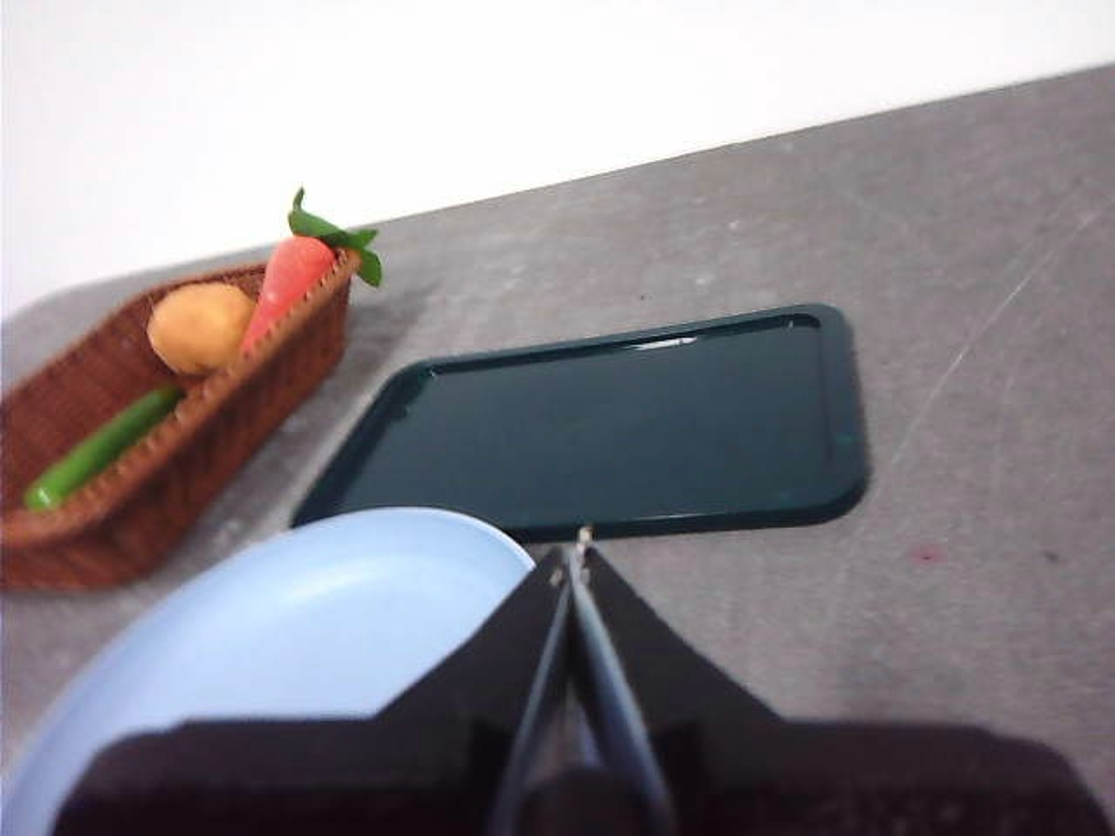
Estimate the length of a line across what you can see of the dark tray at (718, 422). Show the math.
Real span ≈ 26.7 cm
Edge pixels: (319, 480), (857, 407)
Apparent span = √((857 − 319)² + (480 − 407)²) = 543 px
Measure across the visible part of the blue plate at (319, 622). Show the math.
Real span ≈ 18.2 cm
Edge pixels: (39, 730), (522, 551)
Apparent span = √((522 − 39)² + (730 − 551)²) = 515 px
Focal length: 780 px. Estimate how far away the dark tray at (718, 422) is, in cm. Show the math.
Distance = focal length × real span ÷ apparent span = 780 × 26.7 ÷ 543 = 38.4 cm
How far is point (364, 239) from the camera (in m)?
0.538
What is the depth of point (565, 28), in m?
0.677
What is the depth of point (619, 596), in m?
0.109
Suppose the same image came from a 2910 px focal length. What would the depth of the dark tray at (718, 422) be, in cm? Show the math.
Distance = focal length × real span ÷ apparent span = 2910 × 26.7 ÷ 543 = 143.1 cm
